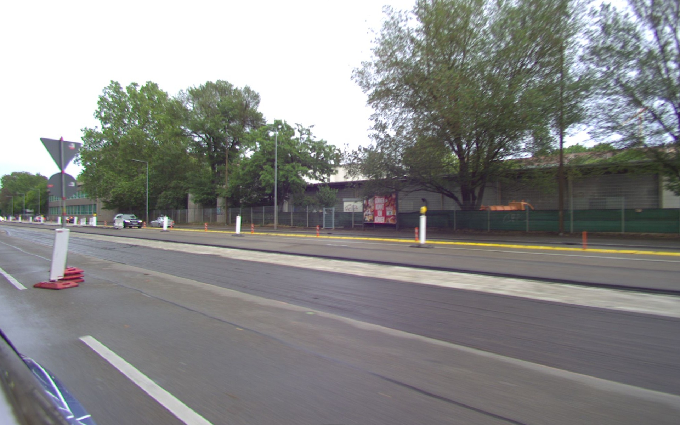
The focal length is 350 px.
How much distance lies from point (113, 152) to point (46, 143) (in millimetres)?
67999

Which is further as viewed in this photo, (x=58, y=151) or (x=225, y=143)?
(x=225, y=143)

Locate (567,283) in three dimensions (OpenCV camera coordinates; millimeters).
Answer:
(4806, 1447, 7292)

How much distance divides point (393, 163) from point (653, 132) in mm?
14345

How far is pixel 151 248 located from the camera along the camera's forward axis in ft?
58.8

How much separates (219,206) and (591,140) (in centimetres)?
4431

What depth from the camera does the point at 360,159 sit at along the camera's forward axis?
29.2 m

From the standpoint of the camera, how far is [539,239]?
69.5ft

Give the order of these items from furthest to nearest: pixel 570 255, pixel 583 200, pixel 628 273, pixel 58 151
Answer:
1. pixel 583 200
2. pixel 570 255
3. pixel 58 151
4. pixel 628 273

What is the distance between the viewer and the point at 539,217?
2335cm

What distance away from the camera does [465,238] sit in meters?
23.7

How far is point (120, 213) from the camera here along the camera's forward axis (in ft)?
249

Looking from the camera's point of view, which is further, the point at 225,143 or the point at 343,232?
the point at 225,143

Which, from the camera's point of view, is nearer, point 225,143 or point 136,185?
point 225,143

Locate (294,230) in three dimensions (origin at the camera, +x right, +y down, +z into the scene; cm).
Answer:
(-447, 208, 3892)

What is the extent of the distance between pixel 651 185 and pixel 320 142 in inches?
1229

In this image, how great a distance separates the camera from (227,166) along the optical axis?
47.8 metres

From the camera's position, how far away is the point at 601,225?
21.2 m

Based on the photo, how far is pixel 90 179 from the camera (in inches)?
2532

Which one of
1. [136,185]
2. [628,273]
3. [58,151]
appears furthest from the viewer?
[136,185]

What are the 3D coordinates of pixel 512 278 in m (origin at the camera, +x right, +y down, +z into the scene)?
(4.01, 1.48, 7.97)

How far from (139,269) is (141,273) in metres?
1.30

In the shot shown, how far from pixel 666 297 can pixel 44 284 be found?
1223cm
